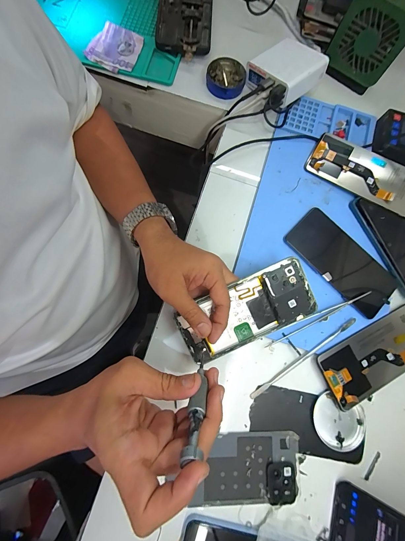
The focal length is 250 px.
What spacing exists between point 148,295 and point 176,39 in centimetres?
47.8

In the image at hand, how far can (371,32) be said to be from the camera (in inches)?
12.77

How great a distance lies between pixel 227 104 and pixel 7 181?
13.08 inches

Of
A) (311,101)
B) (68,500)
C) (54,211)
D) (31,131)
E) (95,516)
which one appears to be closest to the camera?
(31,131)

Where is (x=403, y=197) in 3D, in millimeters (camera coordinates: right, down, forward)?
(286, -104, 341)

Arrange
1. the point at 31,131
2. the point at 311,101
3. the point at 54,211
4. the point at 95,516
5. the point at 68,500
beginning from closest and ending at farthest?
1. the point at 31,131
2. the point at 54,211
3. the point at 95,516
4. the point at 311,101
5. the point at 68,500

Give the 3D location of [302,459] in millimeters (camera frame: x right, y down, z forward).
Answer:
(122, 229, 312)

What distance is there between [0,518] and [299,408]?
102.0cm

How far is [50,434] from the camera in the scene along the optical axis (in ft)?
0.771

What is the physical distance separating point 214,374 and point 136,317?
37.5 centimetres

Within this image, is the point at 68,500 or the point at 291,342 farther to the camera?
the point at 68,500

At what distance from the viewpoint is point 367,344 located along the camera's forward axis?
12.95 inches

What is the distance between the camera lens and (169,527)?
295 mm

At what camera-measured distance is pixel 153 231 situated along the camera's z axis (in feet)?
0.955

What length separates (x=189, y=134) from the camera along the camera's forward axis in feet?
1.471

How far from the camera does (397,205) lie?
34.1cm

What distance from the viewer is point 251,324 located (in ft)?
0.981

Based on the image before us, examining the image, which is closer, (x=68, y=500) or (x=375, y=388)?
(x=375, y=388)

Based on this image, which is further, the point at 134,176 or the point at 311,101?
the point at 311,101

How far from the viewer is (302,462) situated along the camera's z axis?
1.023 feet

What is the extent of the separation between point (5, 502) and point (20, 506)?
0.147 ft

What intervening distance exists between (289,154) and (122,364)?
354mm

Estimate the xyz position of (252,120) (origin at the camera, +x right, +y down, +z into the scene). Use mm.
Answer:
(79, -237, 379)
